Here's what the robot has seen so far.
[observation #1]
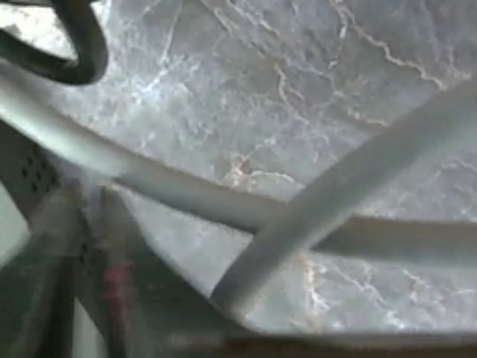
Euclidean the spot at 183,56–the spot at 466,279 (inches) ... 4
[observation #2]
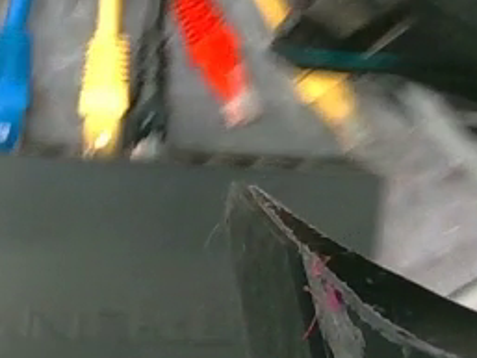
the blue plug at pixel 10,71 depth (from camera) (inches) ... 8
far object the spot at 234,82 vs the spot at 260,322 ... spot at 234,82
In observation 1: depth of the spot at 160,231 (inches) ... 8
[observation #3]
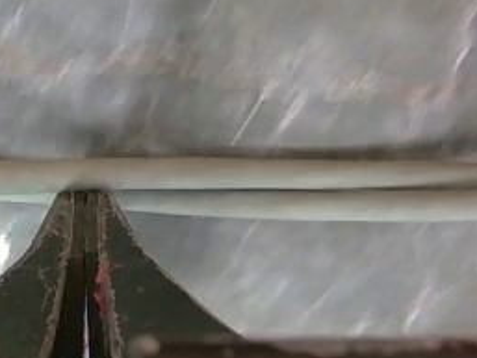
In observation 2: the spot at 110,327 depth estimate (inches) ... 8
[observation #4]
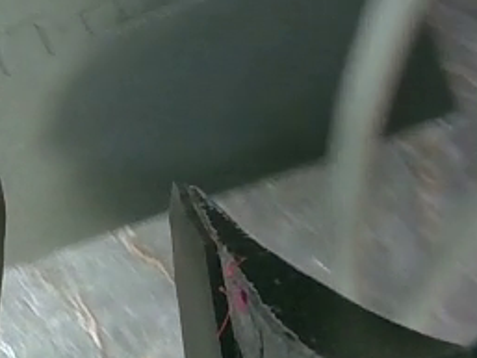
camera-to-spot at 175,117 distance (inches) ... 6
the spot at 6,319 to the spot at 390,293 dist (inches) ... 4
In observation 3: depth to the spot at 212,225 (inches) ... 7
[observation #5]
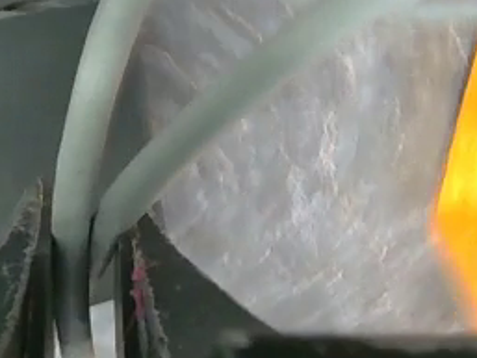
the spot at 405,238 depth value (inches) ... 12
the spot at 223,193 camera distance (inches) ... 10
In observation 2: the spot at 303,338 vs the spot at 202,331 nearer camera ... spot at 303,338
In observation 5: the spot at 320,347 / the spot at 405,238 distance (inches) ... 11
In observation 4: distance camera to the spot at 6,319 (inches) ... 9
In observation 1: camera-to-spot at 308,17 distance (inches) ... 7
